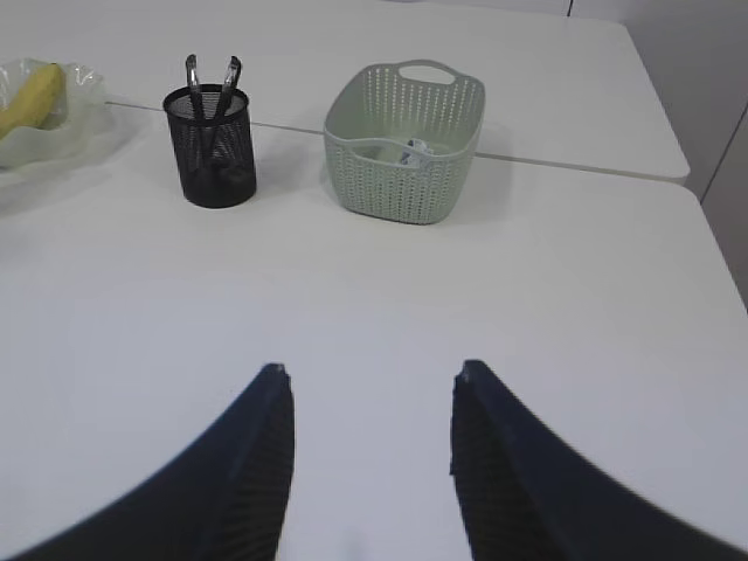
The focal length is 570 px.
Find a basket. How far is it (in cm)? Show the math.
Location: (386, 178)
Edge pixels: (326, 121), (472, 154)
Size in pixels = √((472 - 326)² + (154 - 121)²) = 150 px
Actual size ≈ 15.9 cm
Distance from the camera = focal length · actual size / size in pixels = 570 · 15.9 / 150 = 60.4 cm
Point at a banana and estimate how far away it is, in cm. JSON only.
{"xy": [29, 108], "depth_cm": 69.1}
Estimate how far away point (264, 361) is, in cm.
45.4
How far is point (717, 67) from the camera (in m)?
1.135
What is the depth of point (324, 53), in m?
0.945
